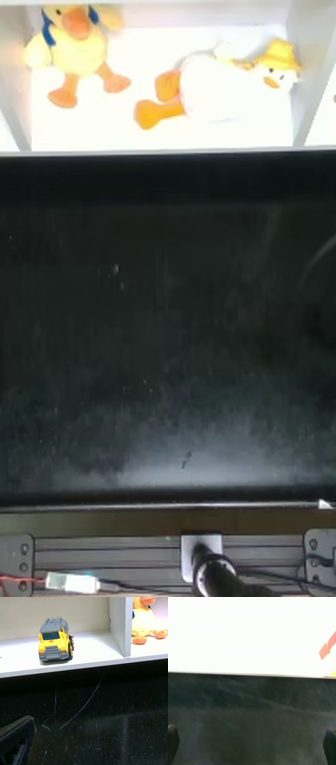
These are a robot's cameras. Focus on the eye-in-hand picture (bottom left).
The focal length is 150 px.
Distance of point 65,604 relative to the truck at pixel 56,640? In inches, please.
About 7.4in
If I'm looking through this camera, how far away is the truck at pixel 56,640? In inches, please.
About 11.3in
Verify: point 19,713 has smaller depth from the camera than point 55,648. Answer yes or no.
No
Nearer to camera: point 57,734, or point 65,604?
Point 57,734
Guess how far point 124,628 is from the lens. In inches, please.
About 10.5in
